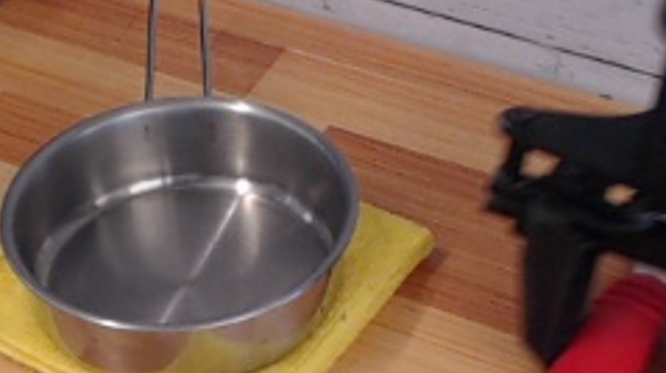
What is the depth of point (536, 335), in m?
0.456
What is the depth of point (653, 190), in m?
0.416
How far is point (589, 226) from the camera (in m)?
0.436
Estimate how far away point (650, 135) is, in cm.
40.9
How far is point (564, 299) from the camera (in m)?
0.444
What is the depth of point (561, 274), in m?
0.440
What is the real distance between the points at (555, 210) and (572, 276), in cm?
2.0
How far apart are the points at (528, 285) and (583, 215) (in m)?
0.024
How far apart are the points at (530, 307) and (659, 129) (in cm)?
6.6
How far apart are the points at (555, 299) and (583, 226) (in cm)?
2.3
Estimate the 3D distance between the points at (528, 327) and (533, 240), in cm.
2.9
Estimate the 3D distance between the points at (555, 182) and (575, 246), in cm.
1.7
